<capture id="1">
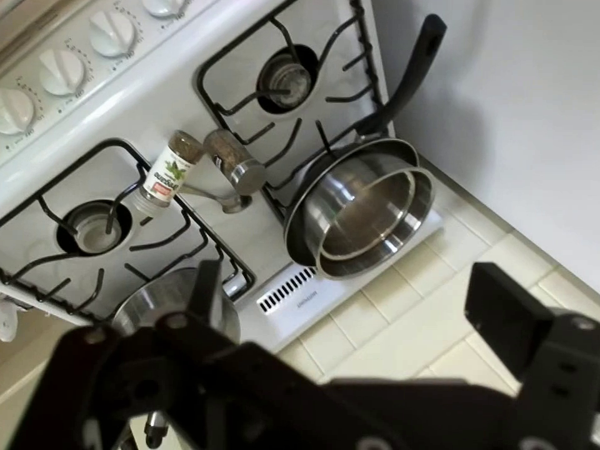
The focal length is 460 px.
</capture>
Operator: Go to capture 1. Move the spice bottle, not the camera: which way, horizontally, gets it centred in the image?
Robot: right
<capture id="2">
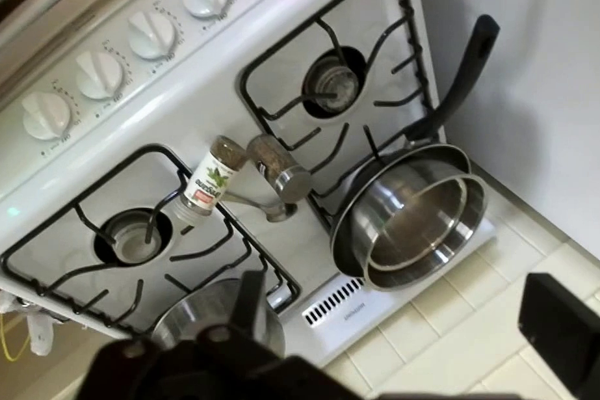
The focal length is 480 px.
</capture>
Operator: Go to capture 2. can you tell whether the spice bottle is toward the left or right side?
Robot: left
